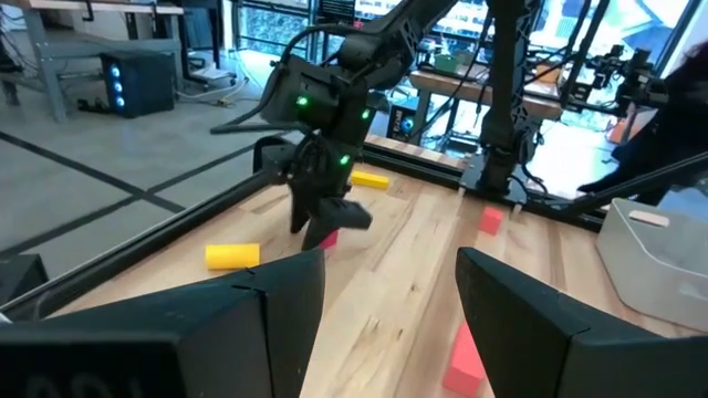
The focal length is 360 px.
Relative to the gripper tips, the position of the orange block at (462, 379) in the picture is lower.
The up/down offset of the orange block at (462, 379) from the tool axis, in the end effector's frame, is 21.3 cm down.
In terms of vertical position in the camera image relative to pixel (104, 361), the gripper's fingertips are further up.
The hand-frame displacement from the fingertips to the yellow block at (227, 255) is 16.6 cm left, 15.0 cm down and 28.1 cm forward.
